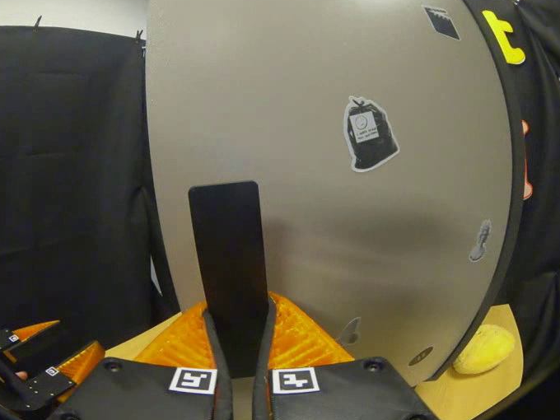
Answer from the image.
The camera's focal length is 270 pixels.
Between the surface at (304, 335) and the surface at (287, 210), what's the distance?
approx. 7.2 cm
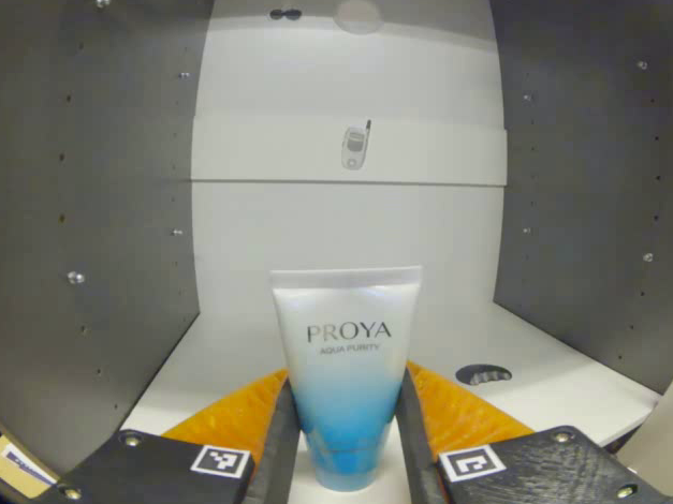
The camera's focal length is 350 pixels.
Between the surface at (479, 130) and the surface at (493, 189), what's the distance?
approx. 8.9 cm
